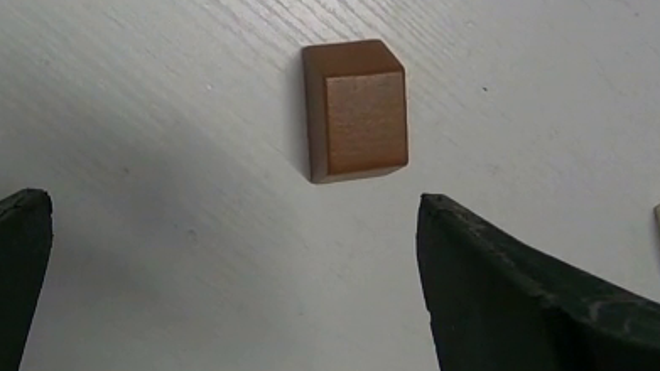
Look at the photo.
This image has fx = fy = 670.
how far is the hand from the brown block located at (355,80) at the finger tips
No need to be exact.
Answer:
~93 millimeters
